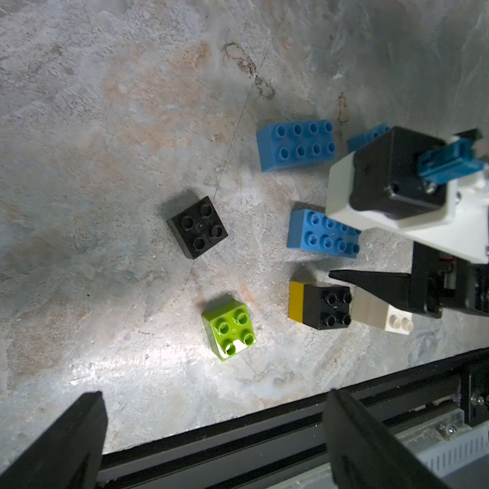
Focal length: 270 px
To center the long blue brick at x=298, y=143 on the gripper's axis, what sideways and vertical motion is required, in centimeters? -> right: 7.0 centimeters; up: 5.9 centimeters
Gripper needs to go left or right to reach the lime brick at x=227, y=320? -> right
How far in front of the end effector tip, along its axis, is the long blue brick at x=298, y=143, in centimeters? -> 17.6 centimeters
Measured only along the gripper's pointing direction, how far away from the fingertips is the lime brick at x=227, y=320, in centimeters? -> 9.9 centimeters
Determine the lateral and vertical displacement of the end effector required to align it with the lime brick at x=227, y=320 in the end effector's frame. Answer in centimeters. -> right: 1.1 centimeters; down: 4.9 centimeters
